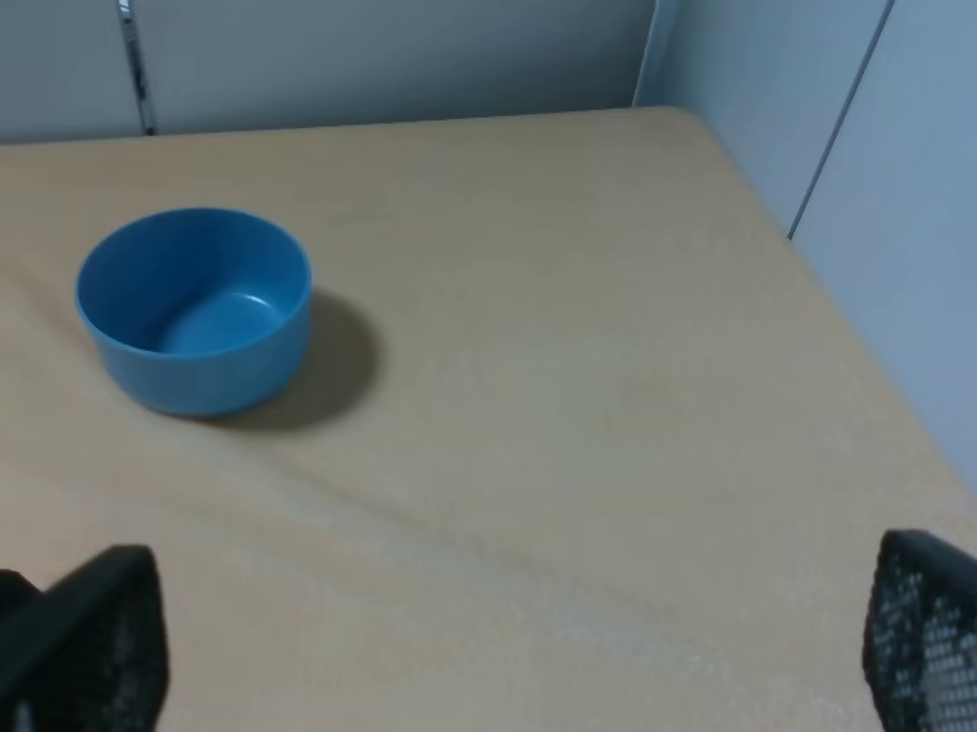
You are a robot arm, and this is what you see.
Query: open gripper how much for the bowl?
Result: approximately 10.7 centimetres
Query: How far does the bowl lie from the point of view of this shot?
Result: approximately 52.1 centimetres
